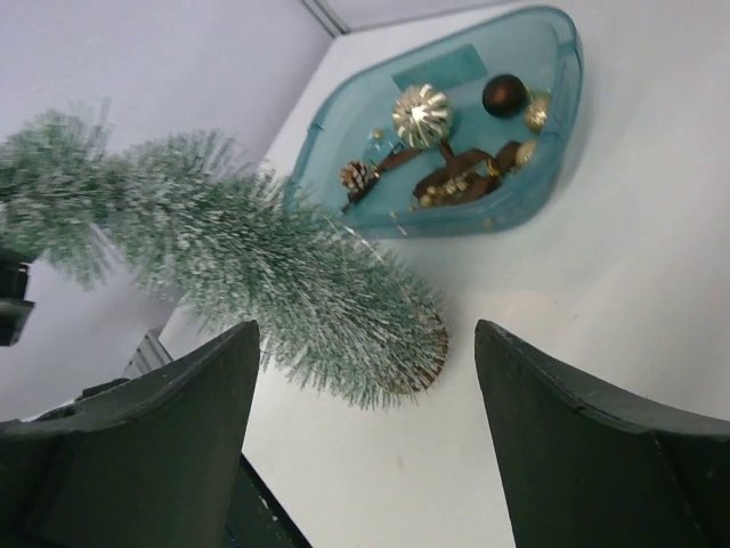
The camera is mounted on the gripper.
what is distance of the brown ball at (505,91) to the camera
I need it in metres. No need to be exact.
0.49

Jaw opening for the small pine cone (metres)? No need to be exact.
0.04

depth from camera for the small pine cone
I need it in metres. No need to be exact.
0.61

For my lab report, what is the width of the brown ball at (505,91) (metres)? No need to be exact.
0.05

